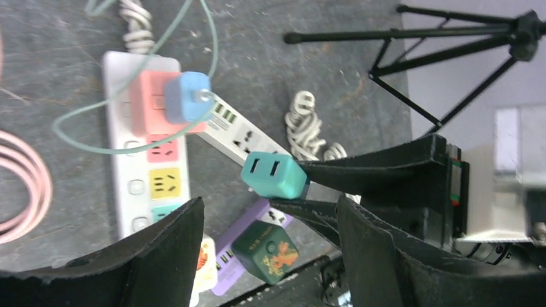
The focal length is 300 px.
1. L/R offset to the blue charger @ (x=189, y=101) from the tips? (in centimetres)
Left 7.0 cm
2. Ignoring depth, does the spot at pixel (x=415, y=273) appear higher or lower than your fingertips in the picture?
Lower
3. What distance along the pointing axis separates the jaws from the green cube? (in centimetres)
7.0 cm
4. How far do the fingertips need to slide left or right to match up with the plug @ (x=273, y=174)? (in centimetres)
Right 0.1 cm
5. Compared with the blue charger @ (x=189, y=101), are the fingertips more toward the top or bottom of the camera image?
Bottom
